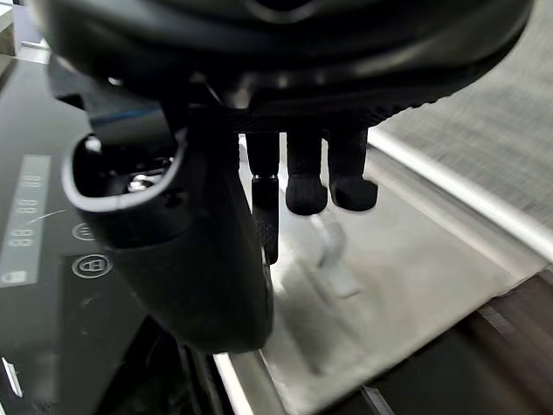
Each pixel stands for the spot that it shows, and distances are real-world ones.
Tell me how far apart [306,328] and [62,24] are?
15.3 cm

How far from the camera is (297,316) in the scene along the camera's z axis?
5.97 inches

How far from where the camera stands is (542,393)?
0.140 m

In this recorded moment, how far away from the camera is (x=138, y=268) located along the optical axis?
0.054 meters

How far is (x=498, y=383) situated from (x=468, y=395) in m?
0.024

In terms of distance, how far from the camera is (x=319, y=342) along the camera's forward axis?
0.142m

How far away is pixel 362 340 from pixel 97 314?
14.3cm

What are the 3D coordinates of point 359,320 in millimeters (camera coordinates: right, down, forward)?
(50, 68, 157)

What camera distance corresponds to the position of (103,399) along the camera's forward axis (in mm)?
108

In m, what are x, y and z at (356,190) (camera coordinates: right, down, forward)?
(0.039, -0.008, 0.125)

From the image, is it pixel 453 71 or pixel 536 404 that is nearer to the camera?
pixel 453 71

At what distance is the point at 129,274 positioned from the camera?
2.19 inches

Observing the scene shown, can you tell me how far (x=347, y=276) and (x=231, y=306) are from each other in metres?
0.130

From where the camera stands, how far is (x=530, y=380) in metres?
0.145

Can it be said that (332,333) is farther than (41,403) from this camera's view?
Yes

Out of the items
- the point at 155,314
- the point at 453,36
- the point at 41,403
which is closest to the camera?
the point at 453,36

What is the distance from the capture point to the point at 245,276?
0.068m
